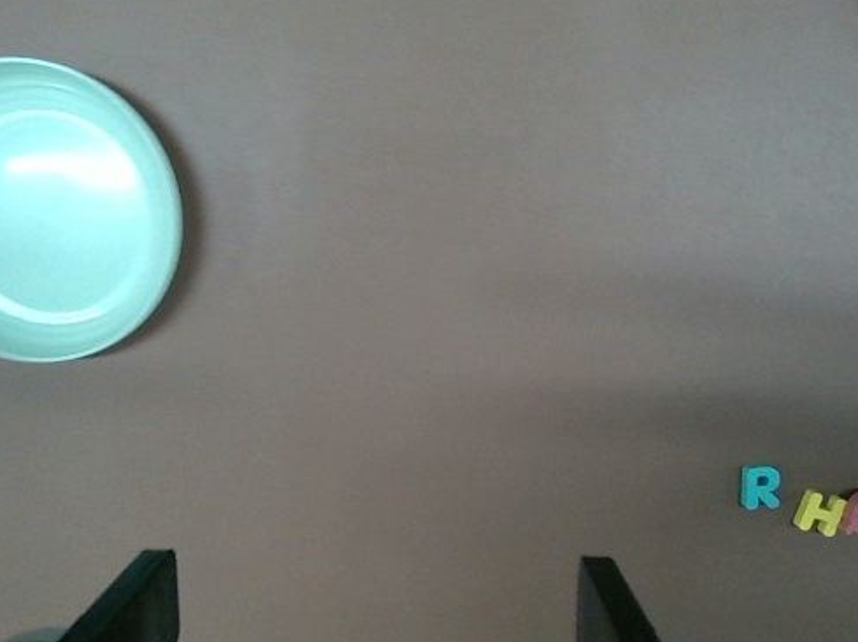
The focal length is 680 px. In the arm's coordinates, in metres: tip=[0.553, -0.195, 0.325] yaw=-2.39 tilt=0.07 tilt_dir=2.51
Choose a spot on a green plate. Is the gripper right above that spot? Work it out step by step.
Green plate: pixel (27, 211)
Where the gripper would land: (400, 344)
Gap right in the image ≈ -0.257 m
Gap up in the image ≈ 0.102 m
Image right, in the arm's axes = (cos(yaw), sin(yaw)) = (cos(-2.39), sin(-2.39)) = (-0.731, -0.683)
Image up, in the arm's axes = (-sin(yaw), cos(yaw)) = (0.683, -0.731)
Move = gap right * image right + gap up * image up = -0.257 * (-0.731, -0.683) + 0.102 * (0.683, -0.731) = (0.258, 0.101) m
Target = tip + move = (0.553, -0.195) + (0.258, 0.101) = (0.811, -0.094) m
Distance to move = sqrt(0.258^2 + 0.101^2) = 0.277 m
Lined up (within 0.02 m)? 0.277 >= 0.02, so no
